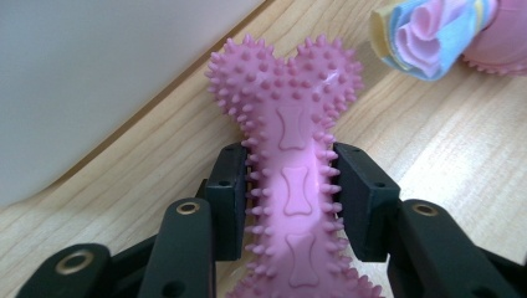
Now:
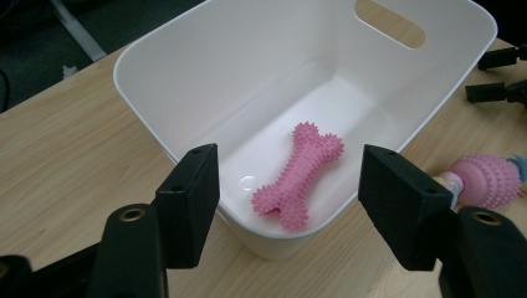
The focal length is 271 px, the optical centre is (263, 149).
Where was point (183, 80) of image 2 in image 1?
out of view
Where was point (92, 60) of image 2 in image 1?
out of view
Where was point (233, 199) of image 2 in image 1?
out of view
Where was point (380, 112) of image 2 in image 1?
out of view
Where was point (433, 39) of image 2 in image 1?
out of view
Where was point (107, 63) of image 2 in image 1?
out of view
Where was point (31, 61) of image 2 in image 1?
out of view
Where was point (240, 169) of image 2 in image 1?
out of view
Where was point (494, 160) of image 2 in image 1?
out of view
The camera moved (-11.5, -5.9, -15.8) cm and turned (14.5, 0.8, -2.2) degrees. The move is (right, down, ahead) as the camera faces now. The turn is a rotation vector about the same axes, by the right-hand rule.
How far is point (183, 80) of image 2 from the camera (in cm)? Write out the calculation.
In image 1: out of view, so can't triangulate
Estimated depth ≈ 24.7 cm
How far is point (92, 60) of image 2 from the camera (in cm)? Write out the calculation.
In image 1: out of view, so can't triangulate
Estimated depth ≈ 124.9 cm
